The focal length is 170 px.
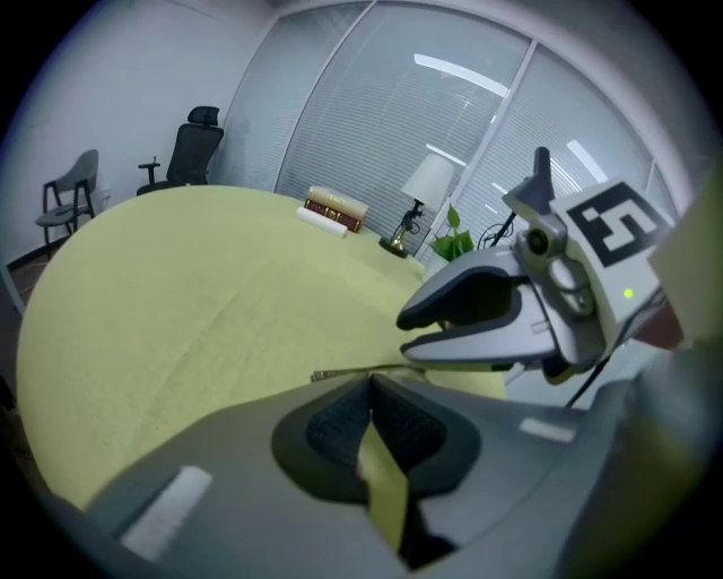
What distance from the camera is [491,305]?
0.424 feet

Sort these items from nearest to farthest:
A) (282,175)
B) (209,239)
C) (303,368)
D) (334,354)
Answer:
(303,368), (334,354), (209,239), (282,175)

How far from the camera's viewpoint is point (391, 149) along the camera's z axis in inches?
29.10

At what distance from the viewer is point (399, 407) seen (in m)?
0.074

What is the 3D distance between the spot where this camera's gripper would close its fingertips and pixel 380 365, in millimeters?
84

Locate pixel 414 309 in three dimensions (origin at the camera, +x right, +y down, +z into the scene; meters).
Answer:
(0.040, 0.018, 0.134)

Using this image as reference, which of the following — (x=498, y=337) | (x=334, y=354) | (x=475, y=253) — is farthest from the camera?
(x=334, y=354)

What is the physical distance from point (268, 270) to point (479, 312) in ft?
0.897

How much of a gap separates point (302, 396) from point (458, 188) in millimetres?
951

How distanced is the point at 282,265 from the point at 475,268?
263mm

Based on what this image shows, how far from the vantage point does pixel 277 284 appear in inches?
8.71

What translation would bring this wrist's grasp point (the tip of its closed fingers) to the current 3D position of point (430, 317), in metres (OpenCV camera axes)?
(0.049, -0.028, 0.030)

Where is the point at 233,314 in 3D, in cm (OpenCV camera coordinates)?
(-14.0, 2.9, 15.3)

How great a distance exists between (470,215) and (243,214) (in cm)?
93.6

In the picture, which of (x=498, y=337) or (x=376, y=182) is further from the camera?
(x=376, y=182)

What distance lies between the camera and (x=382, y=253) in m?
0.557

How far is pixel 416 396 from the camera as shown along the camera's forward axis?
2.76 inches

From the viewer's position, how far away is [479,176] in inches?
25.78

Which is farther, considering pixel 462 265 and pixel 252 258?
pixel 252 258

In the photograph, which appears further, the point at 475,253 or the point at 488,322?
the point at 475,253

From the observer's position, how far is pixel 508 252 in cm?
10.9

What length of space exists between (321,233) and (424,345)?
43.2cm

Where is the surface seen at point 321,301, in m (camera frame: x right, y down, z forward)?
(-0.062, 0.020, 0.235)

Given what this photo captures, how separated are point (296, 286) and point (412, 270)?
42.4cm

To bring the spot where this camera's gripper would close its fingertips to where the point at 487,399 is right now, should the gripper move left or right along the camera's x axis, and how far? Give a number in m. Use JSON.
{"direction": "right", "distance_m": 0.043}

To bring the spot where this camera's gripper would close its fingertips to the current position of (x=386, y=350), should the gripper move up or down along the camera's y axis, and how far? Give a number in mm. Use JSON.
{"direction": "down", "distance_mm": 28}

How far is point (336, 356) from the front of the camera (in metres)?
0.173
